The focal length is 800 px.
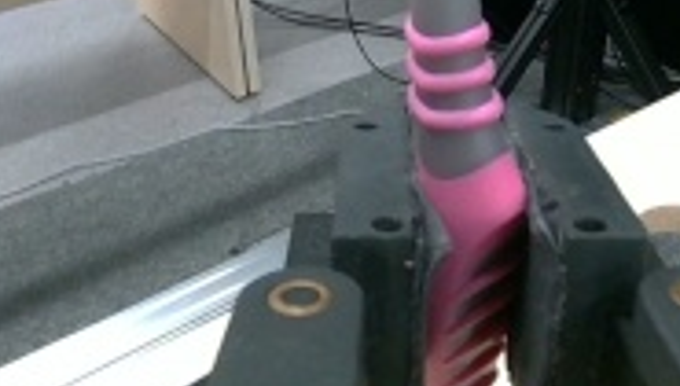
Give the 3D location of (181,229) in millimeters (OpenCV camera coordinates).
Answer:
(-267, 60, 1397)

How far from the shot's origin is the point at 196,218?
141.7 centimetres

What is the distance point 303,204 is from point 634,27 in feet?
2.166

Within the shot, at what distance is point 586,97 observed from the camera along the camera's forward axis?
145.8 centimetres

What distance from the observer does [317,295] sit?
7.4 cm

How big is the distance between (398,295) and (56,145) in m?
1.642

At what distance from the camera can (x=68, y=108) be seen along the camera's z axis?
172.1cm

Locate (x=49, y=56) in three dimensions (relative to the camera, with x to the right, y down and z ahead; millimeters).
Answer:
(-680, -323, 1900)

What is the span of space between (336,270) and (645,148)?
371 mm

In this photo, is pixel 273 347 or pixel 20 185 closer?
pixel 273 347

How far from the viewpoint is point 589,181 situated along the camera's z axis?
8.6cm

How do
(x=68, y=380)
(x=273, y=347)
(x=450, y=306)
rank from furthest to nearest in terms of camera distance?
1. (x=68, y=380)
2. (x=450, y=306)
3. (x=273, y=347)

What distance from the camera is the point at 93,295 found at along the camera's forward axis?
129.3cm

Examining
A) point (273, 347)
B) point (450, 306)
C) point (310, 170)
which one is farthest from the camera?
point (310, 170)

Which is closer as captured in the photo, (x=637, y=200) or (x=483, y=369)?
(x=483, y=369)

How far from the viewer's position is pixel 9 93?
1.780m

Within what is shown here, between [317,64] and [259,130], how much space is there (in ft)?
0.895

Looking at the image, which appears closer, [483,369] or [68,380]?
[483,369]

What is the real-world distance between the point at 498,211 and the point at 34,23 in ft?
7.068

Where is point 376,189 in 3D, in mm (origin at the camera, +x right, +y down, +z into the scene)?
(4, -1, 86)

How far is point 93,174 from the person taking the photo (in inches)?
60.28

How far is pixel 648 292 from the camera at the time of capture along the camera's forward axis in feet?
0.237

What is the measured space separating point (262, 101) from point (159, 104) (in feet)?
0.716
